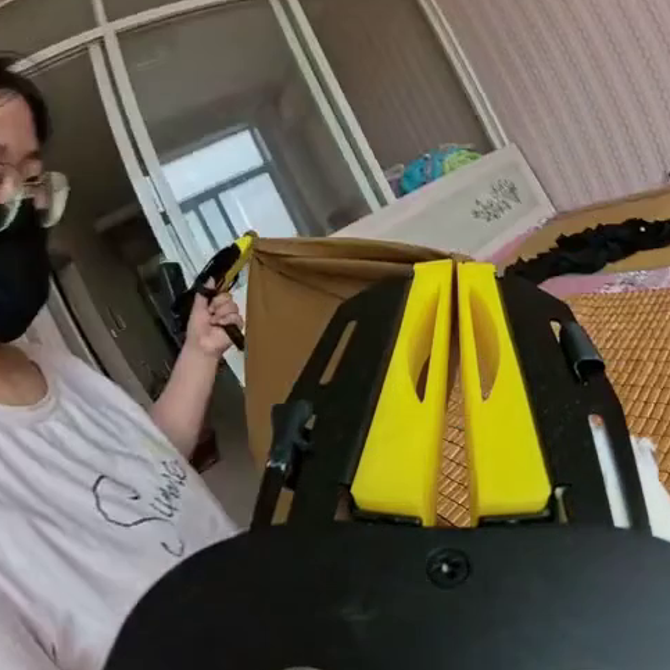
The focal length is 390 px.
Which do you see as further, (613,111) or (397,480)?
(613,111)

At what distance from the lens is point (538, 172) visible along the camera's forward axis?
7.010 ft

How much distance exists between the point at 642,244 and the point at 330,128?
1.66m

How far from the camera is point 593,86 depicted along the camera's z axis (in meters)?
1.49

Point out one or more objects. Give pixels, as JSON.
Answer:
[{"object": "brown long sleeve", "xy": [303, 332]}, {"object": "person", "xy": [4, 470]}]

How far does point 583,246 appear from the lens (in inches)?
52.92

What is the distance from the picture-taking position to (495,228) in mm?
2044

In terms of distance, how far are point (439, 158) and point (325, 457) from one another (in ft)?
7.99

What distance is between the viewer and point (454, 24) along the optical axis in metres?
1.92

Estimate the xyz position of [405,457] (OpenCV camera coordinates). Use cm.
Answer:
(1.2, 2.2, 6.9)

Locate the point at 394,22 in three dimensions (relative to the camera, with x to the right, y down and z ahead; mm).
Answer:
(255, -1930, 1909)

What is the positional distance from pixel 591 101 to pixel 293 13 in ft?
5.75

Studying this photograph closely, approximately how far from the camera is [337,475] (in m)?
0.07

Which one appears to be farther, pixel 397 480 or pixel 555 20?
pixel 555 20

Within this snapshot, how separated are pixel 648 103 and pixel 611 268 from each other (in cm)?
109.2

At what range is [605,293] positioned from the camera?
3.505 ft

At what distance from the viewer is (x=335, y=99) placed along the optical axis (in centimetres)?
182.1

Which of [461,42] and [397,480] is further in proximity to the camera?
[461,42]
